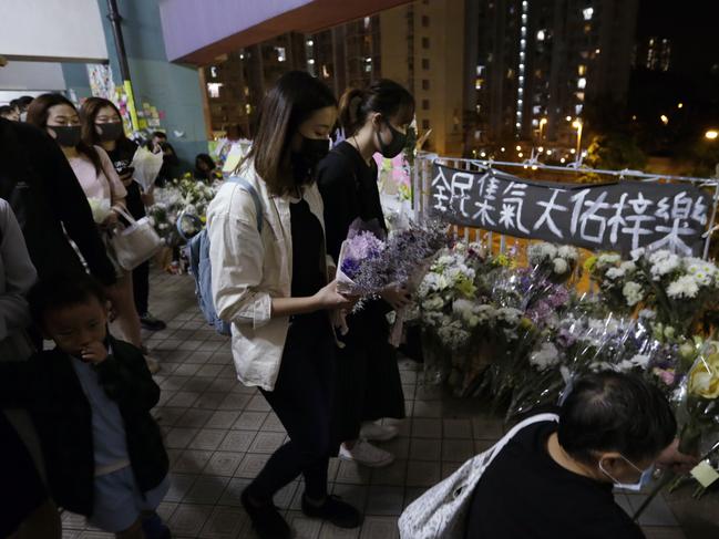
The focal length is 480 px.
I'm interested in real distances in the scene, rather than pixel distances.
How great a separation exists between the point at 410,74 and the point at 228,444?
15.7 meters

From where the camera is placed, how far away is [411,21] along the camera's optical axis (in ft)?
50.7

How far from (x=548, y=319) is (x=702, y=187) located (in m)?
1.20

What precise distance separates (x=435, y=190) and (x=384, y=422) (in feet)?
6.69

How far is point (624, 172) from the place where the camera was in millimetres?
2938

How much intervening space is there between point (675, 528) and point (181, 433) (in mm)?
2673

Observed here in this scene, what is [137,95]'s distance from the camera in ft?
25.7

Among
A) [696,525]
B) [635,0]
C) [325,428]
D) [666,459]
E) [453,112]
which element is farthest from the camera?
[635,0]

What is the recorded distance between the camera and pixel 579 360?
2566 millimetres

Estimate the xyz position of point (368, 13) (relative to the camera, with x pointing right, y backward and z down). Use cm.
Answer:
(9, -482, -258)

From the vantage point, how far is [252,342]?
1.73m

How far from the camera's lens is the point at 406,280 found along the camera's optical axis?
1780 mm

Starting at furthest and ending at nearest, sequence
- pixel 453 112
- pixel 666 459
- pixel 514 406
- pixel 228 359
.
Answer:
pixel 453 112
pixel 228 359
pixel 514 406
pixel 666 459

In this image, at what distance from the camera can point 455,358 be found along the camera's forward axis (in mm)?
3090

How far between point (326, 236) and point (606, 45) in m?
39.9

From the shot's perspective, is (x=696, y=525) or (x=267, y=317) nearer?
(x=267, y=317)

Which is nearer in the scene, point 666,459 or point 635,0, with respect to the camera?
point 666,459

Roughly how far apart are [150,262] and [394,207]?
3.58 m

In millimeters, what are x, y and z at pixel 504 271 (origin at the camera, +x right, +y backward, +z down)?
(941, -3104, 14)

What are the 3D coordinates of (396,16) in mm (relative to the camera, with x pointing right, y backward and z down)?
(1110, -14523, -7701)

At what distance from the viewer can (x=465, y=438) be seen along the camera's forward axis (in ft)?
9.21

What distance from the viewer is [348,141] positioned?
2184mm

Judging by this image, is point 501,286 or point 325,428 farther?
point 501,286
